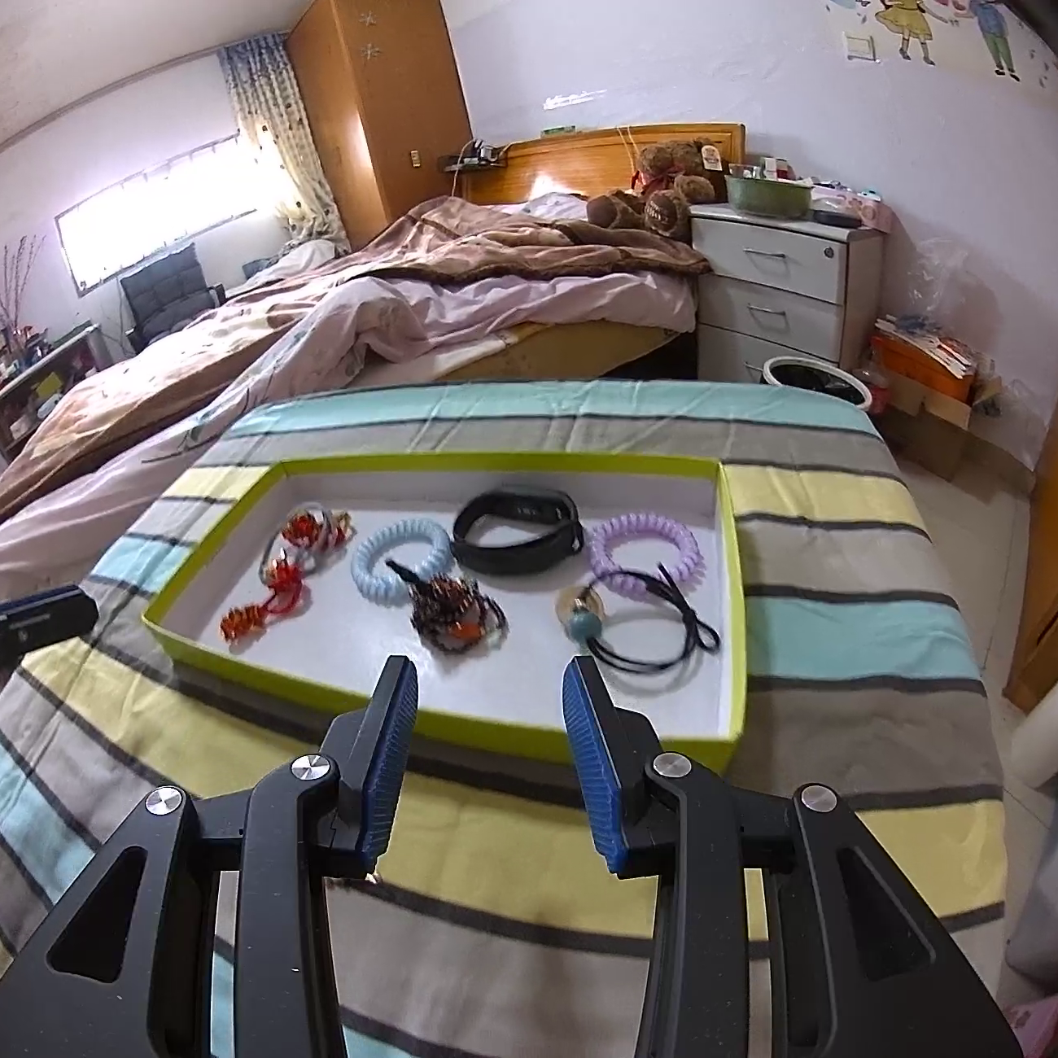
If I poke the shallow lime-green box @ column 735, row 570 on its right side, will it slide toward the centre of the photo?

Yes

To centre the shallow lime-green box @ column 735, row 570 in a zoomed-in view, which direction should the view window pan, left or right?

Right

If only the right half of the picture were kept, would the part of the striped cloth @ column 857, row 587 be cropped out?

No

